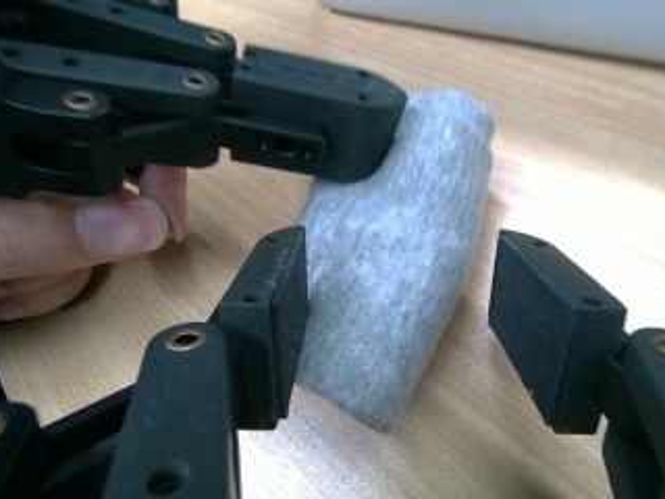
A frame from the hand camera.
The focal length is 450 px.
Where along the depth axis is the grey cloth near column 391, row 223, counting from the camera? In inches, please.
It's 4 in away.

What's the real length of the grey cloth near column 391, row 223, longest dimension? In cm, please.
About 8 cm.

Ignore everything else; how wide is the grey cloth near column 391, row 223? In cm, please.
Best guess: 4 cm.

